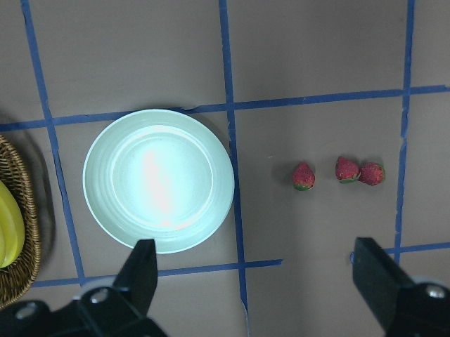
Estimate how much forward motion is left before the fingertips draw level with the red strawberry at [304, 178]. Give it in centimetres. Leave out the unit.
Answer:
27.8
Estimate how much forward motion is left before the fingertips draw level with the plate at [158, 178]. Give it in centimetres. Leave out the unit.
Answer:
28.6
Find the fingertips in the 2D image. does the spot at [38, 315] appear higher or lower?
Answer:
lower
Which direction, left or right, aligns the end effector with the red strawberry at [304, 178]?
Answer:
right
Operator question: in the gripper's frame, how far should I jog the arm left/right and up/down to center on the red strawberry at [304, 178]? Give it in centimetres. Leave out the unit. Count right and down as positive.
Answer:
7.9, 3.3
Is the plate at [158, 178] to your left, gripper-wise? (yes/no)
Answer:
yes
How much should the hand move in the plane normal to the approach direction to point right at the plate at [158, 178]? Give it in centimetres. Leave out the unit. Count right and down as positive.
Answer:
-11.6, 3.6
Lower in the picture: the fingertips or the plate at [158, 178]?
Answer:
the fingertips
